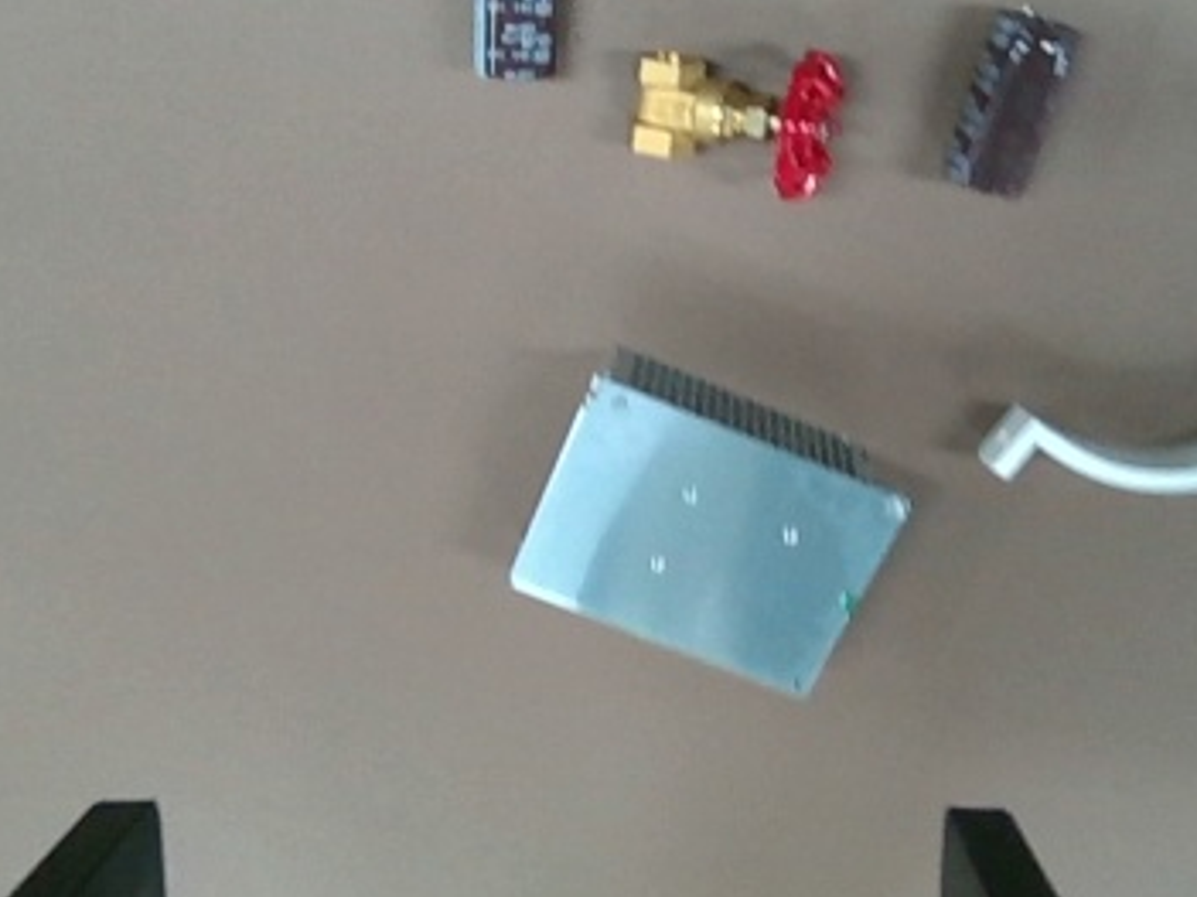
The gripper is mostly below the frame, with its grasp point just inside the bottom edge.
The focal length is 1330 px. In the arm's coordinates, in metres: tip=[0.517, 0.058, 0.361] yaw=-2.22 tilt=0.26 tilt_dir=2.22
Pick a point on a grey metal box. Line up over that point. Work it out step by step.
Grey metal box: pixel (717, 530)
Going straight down, the gripper lands at: (673, 225)
Gap right in the picture ~ 0.018 m
Gap up in the picture ~ -0.111 m
Picture right, in the arm's axes = (cos(yaw), sin(yaw)) = (cos(-2.22), sin(-2.22)) = (-0.605, -0.797)
Picture up, in the arm's axes = (-sin(yaw), cos(yaw)) = (0.797, -0.605)
Move = gap right * picture right + gap up * picture up = 0.018 * (-0.605, -0.797) + (-0.111) * (0.797, -0.605) = (-0.099, 0.053) m
Target = tip + move = (0.517, 0.058) + (-0.099, 0.053) = (0.418, 0.111) m
Length of the move = sqrt((-0.099)**2 + 0.053**2) = 0.112 m
Lined up to begin with (within 0.02 m)? 0.112 >= 0.02, so no
